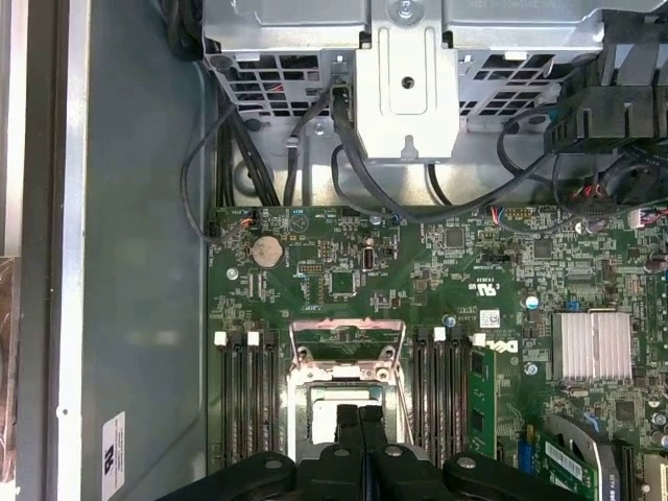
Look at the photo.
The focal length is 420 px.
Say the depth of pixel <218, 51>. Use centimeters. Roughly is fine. About 20 centimeters.
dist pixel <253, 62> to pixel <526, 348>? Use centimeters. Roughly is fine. It comes to 24 centimeters.
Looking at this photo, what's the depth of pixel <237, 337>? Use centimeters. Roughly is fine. About 25 centimeters from the camera.
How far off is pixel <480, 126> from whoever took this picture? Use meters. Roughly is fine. Depth: 0.29 meters.
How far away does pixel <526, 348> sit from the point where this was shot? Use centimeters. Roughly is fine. Roughly 27 centimeters from the viewpoint.
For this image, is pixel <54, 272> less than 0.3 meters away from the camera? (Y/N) Y
